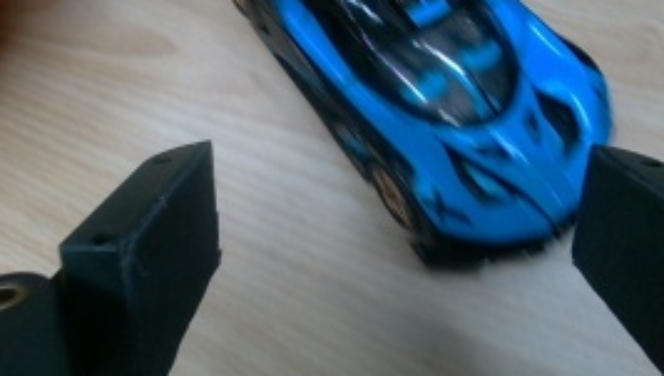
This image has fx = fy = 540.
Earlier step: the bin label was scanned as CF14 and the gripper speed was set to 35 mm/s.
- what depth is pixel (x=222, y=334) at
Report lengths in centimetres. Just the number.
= 14.1
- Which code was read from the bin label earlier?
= CF14
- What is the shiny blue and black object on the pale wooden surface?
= It is a toy sports car.
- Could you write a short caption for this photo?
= A gripper's dark jaws open near a blue toy car on a light wood-grain surface.
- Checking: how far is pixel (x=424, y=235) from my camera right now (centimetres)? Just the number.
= 13.6
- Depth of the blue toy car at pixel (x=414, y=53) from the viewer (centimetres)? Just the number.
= 14.3
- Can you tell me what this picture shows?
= A blue and black toy car sits on a light wood-grain surface, with two dark gripper jaws in the foreground.
